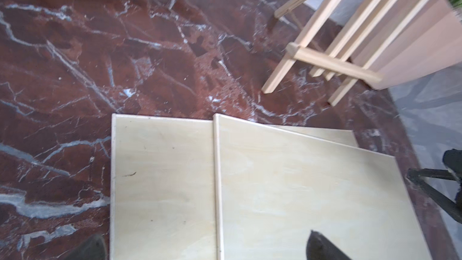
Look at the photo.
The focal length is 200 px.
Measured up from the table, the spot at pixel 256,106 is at 0.0 cm.
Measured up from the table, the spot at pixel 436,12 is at 16.9 cm.
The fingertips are 11.9 cm off the table.
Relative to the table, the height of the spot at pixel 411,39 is 12.2 cm.
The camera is 21.5 cm above the table.
